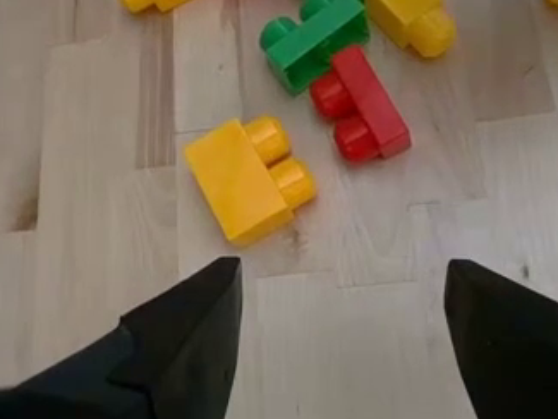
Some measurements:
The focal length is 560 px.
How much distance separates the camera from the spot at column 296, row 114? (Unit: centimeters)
34.9 centimeters.
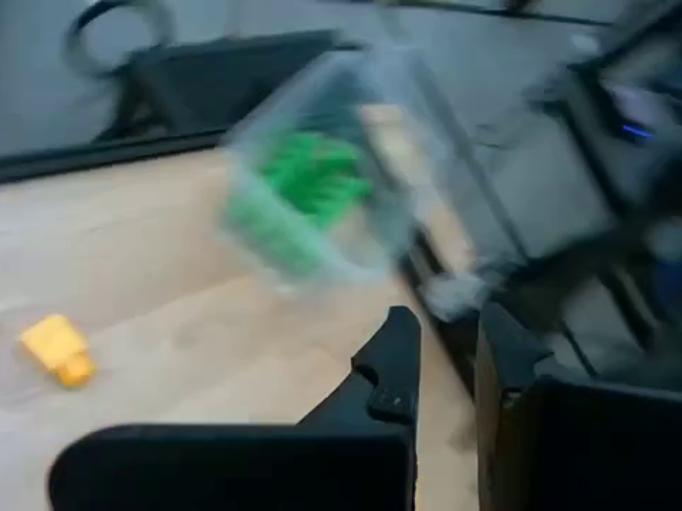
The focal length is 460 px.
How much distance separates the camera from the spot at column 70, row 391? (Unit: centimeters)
39.8 centimeters.
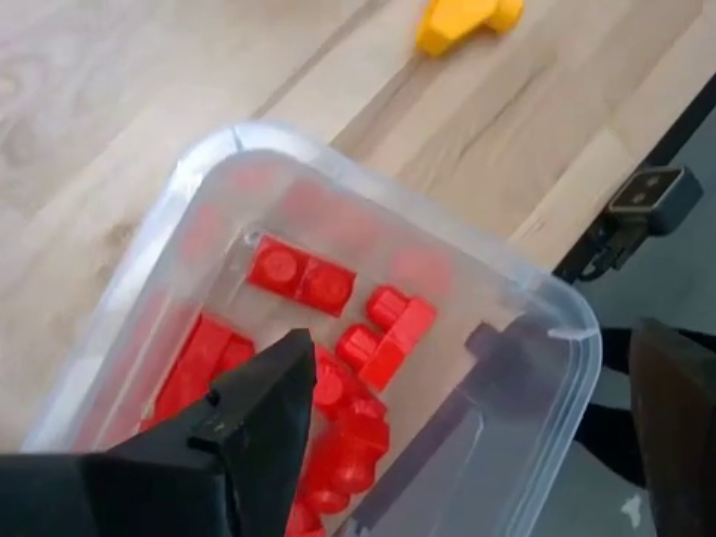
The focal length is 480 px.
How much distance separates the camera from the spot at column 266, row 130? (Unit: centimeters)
16.9 centimeters.
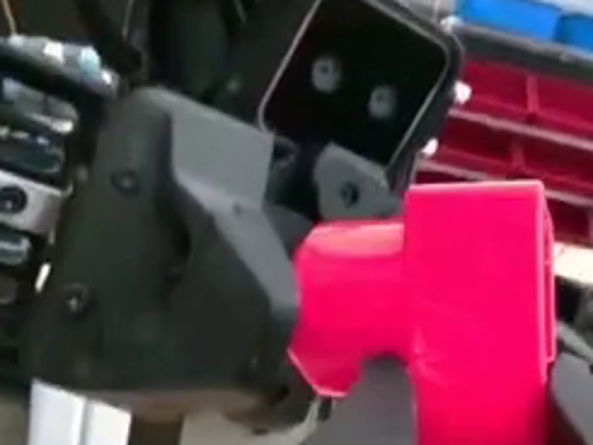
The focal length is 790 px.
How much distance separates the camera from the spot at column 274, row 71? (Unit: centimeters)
20.0 centimeters.
